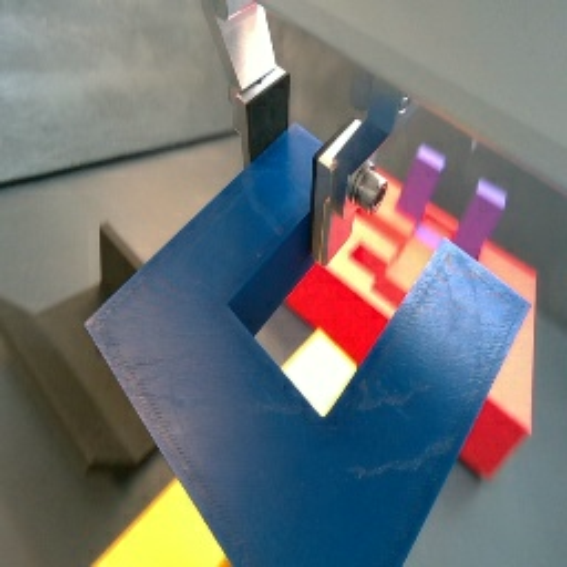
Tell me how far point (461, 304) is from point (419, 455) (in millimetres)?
59

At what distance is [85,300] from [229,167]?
10.81 inches

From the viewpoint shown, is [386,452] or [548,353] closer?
[386,452]

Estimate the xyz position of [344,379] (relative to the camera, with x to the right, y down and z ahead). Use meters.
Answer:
(0.048, 0.052, 0.248)

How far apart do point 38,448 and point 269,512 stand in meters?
0.16

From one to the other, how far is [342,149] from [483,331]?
0.287ft

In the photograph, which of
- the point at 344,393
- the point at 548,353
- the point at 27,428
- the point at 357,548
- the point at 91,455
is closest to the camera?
the point at 357,548

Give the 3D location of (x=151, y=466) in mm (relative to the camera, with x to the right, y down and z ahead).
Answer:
(-78, 85, 212)

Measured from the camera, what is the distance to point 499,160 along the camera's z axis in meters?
0.47

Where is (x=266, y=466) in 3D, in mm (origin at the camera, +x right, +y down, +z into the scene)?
(-4, 52, 129)

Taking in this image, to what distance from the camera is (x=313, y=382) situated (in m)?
0.24

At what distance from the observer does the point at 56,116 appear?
0.37 meters

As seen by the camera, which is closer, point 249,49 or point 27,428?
point 249,49

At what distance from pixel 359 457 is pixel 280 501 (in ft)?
0.10

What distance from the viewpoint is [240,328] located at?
15.5cm

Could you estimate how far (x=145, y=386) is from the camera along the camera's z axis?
0.15 metres

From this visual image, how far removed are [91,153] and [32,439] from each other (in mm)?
272

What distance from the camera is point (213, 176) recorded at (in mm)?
465

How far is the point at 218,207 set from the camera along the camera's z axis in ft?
0.62

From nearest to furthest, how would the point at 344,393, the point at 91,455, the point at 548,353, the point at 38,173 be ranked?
1. the point at 344,393
2. the point at 91,455
3. the point at 38,173
4. the point at 548,353

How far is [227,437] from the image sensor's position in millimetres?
135

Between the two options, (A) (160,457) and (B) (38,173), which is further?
(B) (38,173)

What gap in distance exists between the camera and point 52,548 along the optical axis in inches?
6.86
